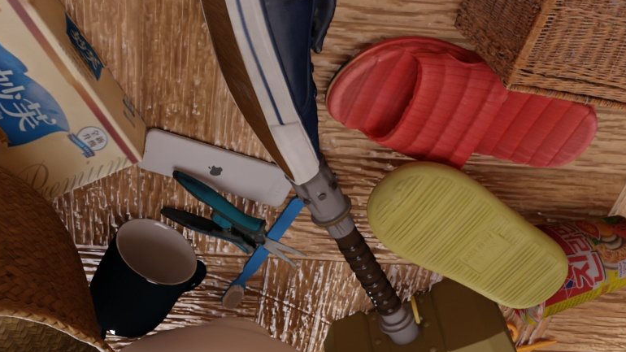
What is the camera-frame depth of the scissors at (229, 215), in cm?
70.3
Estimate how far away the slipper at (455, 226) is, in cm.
66.4
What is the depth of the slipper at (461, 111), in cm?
63.2
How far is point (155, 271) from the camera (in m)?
0.71
